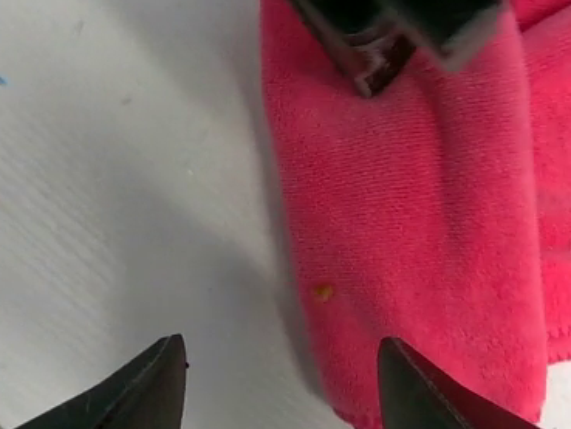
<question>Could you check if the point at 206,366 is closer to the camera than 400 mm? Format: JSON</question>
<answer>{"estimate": true}</answer>
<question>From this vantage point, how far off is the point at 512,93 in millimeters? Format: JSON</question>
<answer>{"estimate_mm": 172}</answer>
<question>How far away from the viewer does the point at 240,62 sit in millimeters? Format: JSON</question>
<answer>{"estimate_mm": 193}</answer>
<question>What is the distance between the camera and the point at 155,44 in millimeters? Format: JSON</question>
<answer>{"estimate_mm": 188}</answer>
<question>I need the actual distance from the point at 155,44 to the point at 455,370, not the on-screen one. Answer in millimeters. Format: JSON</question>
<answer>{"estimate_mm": 135}</answer>
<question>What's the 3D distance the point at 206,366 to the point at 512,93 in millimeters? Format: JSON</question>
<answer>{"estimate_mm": 128}</answer>
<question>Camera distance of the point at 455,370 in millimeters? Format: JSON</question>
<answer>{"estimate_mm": 184}</answer>
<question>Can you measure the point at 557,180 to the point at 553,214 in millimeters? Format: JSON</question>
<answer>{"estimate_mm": 11}</answer>
